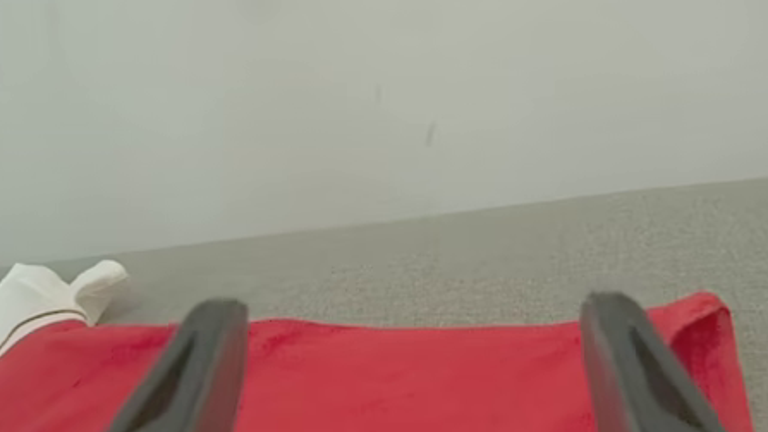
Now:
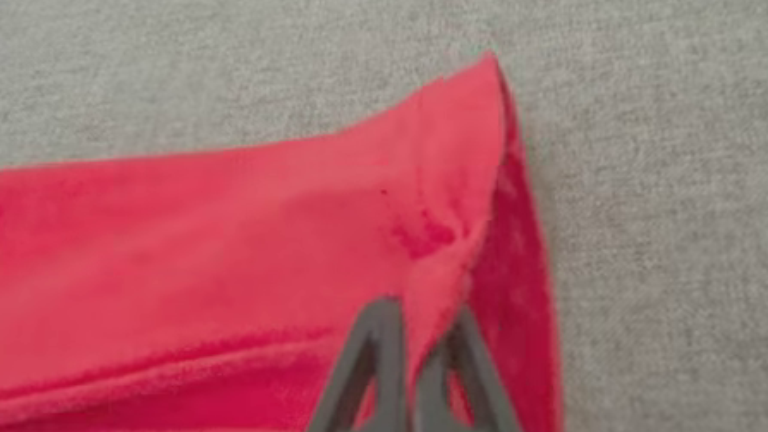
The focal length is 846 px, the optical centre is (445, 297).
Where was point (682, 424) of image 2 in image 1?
out of view
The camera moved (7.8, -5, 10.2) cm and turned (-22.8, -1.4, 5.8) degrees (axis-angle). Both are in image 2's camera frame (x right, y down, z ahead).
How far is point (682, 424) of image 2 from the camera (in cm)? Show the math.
Same point in image 1: out of view, so can't triangulate
Depth ≈ 12.4 cm
